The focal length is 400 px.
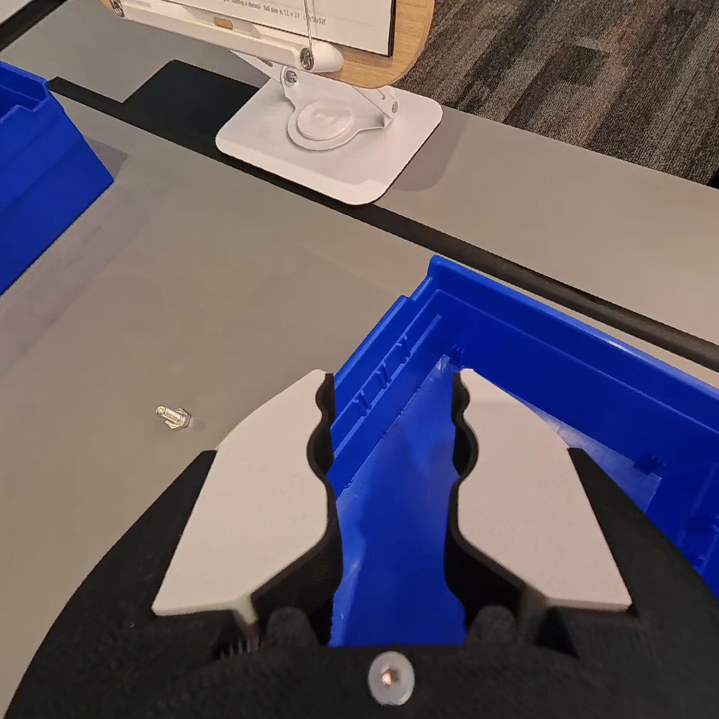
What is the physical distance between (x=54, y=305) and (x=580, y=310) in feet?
1.65

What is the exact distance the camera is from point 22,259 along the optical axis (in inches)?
18.41

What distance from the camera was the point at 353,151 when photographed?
0.46m

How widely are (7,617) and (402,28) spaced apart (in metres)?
0.49

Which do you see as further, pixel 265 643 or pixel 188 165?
pixel 188 165

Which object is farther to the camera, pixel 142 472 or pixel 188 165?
pixel 188 165

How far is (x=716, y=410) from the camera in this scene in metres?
0.19

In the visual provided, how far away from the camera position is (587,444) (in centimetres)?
27.7

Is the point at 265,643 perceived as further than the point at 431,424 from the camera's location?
No

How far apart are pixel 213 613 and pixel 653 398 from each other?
24.3cm

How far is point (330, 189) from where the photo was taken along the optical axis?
439 mm

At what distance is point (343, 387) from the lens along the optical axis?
0.768 ft

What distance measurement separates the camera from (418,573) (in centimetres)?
26.3

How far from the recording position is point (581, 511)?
0.07 m

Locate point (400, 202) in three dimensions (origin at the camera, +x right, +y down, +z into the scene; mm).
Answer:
(46, -155, 421)

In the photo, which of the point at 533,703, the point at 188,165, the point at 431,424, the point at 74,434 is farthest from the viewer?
the point at 188,165

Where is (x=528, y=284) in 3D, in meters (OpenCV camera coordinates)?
(0.152, -0.064, 0.350)

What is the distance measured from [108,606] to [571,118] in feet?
5.92

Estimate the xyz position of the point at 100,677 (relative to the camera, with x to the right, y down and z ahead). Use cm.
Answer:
(-3.4, 4.3, 5.4)

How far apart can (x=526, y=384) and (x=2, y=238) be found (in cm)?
51.1

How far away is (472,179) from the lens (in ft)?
1.36

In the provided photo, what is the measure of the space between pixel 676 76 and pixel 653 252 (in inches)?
65.22

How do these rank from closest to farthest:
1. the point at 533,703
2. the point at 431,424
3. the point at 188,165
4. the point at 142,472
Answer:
the point at 533,703 < the point at 431,424 < the point at 142,472 < the point at 188,165
